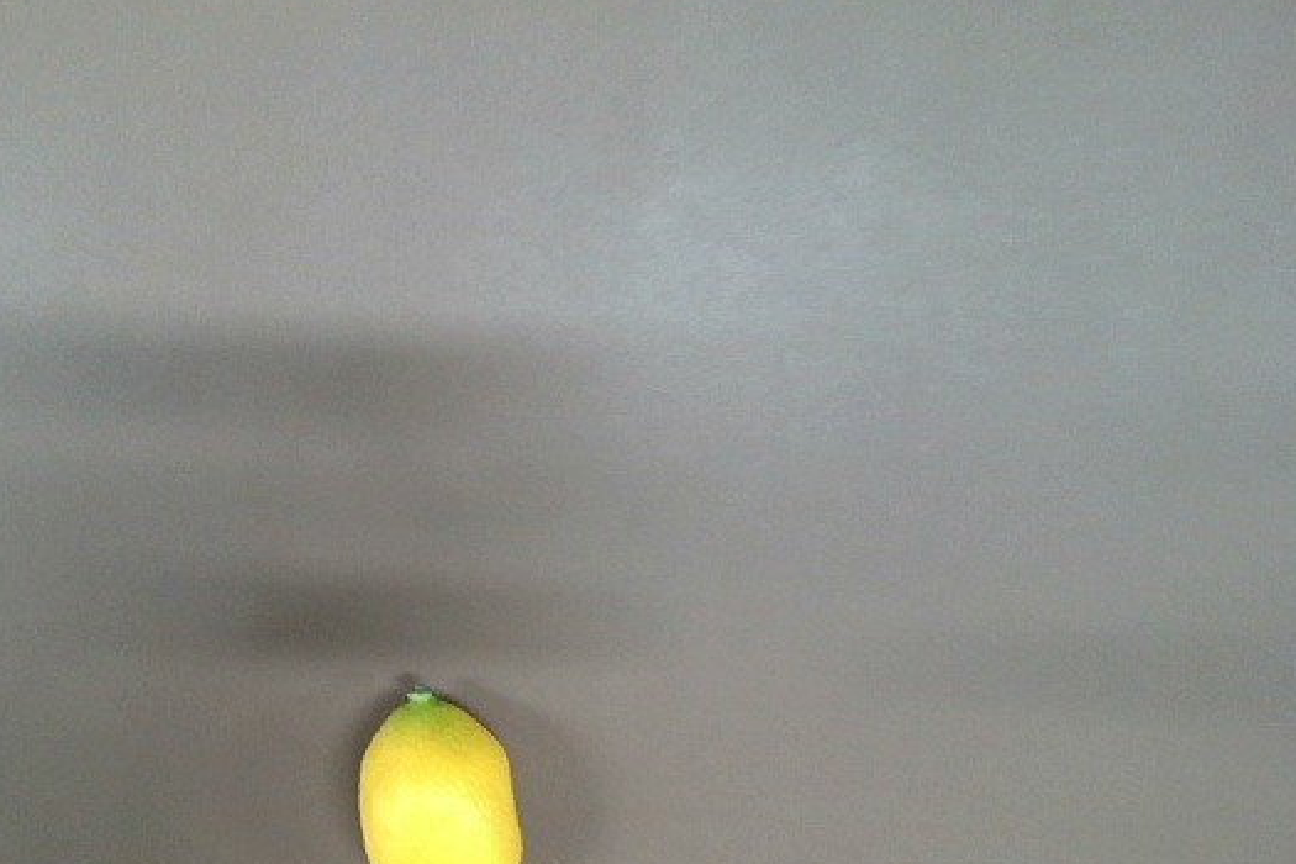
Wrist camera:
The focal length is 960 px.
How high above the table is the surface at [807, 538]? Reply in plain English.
The surface at [807, 538] is 0 inches above the table.
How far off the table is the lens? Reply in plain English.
The lens's height over the table is 14 inches.
